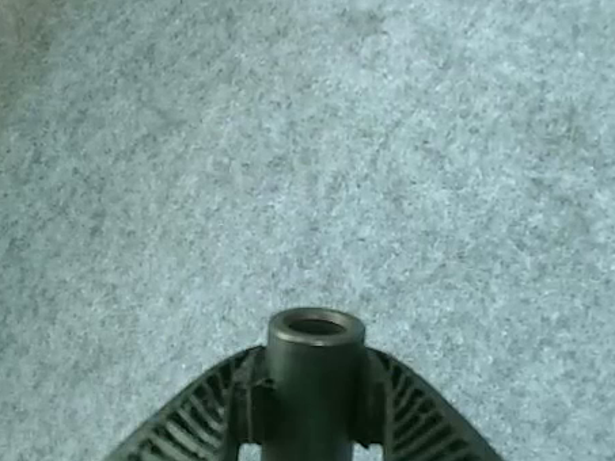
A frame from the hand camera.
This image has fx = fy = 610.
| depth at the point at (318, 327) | 12.2 centimetres. |
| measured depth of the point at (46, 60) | 33.1 centimetres. |
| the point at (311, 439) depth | 11.4 centimetres. |
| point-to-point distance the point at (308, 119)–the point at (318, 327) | 13.3 centimetres. |
